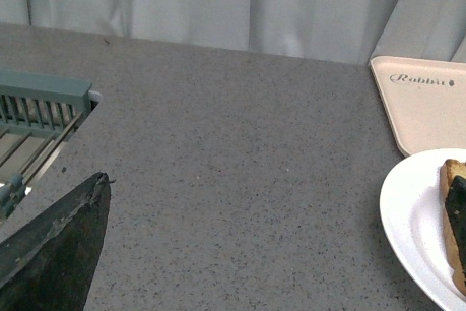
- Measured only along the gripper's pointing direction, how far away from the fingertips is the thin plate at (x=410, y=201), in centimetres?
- ~21.4 cm
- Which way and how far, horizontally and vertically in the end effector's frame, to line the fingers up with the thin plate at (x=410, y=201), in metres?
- 0.156 m right / 0.196 m down
